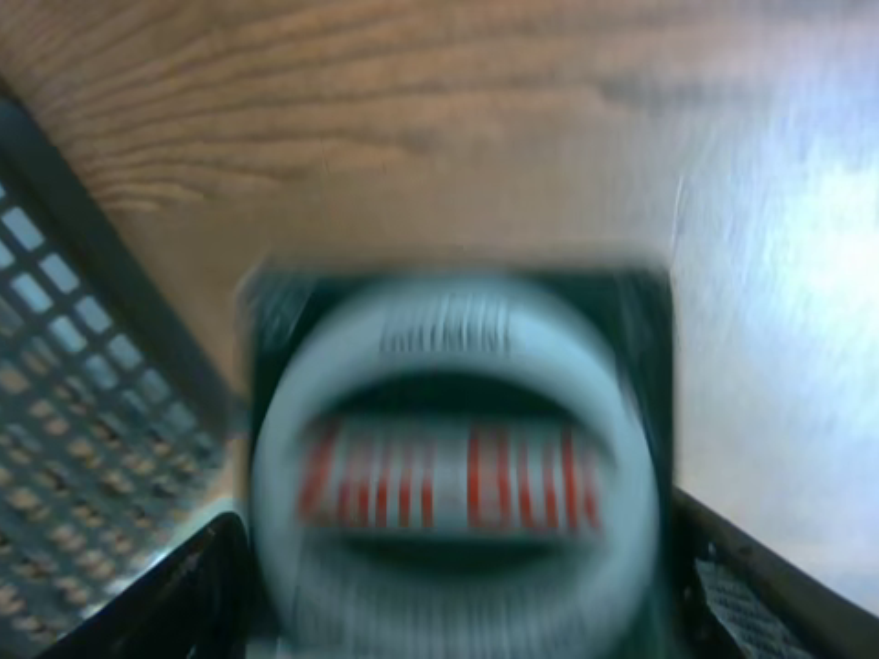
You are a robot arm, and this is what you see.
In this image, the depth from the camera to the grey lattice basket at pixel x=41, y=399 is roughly 15.7 inches.
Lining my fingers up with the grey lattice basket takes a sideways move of 10.5 inches to the left.
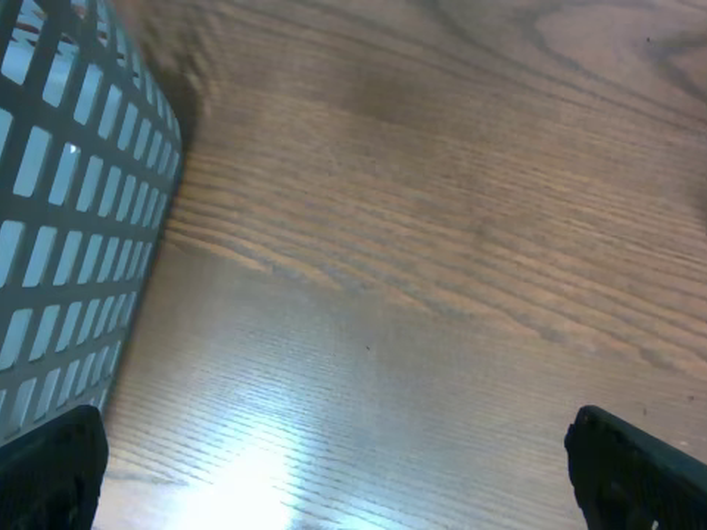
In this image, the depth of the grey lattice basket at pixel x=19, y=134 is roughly 6.7 inches.
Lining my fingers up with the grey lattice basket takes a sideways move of 4.4 inches to the left.
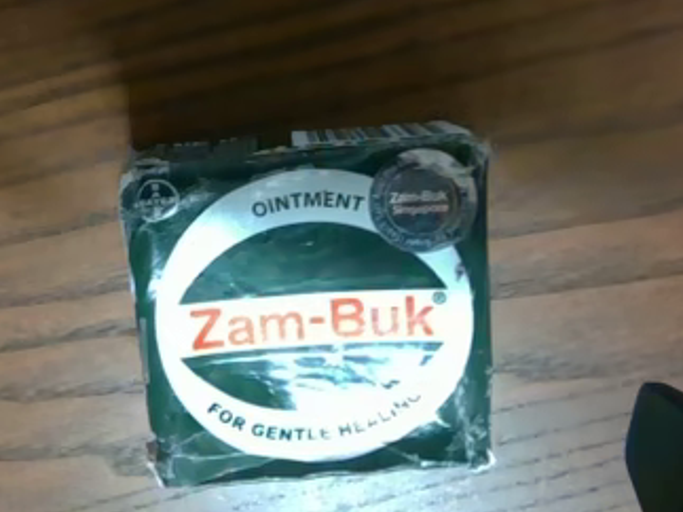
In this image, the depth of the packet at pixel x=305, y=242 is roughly 4.6 inches.
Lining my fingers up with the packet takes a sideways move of 0.3 inches to the right.
